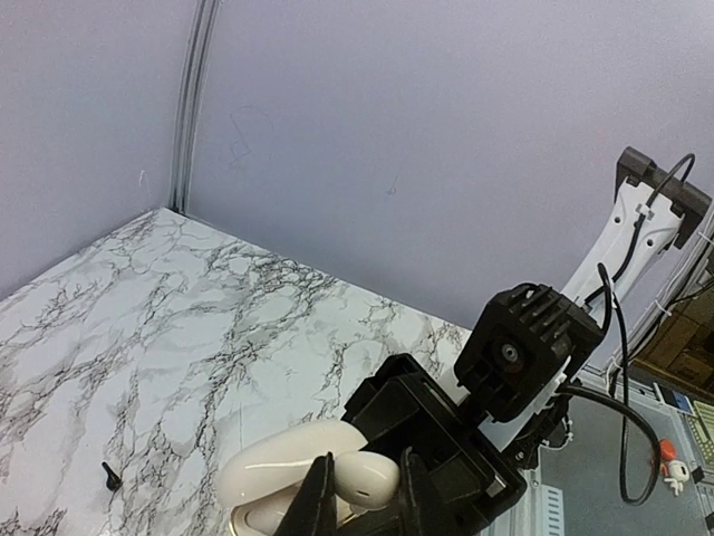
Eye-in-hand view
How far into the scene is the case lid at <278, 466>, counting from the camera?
98 mm.
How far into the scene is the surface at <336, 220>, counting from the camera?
710 mm.
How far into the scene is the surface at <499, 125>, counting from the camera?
549 mm.
